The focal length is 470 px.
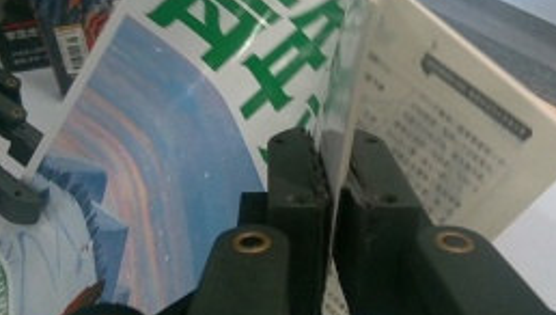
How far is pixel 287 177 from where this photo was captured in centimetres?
8.8

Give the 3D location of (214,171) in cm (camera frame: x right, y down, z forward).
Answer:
(-2.3, 0.5, 16.8)

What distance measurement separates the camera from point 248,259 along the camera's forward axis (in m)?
0.068

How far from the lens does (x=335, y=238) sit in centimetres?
8.8

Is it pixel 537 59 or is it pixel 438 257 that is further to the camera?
pixel 537 59

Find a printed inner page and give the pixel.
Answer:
[460,117]

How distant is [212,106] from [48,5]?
243 millimetres

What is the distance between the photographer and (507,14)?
1714 millimetres

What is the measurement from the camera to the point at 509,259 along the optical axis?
303 mm

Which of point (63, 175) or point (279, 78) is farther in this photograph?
point (63, 175)

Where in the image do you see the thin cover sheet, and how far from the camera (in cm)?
[192,98], 17.3 cm

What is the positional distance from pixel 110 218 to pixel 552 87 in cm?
165.7

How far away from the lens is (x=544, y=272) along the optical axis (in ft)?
0.976

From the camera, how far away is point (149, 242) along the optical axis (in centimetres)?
17.9

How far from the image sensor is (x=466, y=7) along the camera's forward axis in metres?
1.822

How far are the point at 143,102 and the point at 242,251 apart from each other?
12.7cm

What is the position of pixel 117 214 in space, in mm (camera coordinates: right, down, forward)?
(-65, 23, 190)

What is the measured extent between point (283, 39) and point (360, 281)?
0.346ft

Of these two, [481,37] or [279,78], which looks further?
[481,37]
